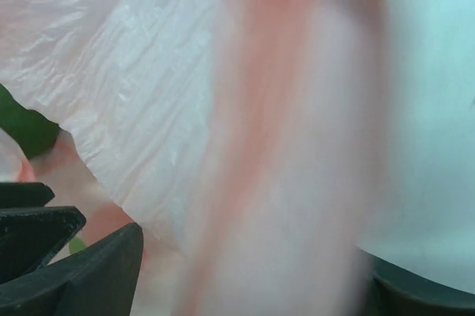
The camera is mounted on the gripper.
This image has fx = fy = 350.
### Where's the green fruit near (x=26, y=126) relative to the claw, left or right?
left

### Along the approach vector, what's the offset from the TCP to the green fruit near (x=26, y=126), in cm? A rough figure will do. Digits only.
16

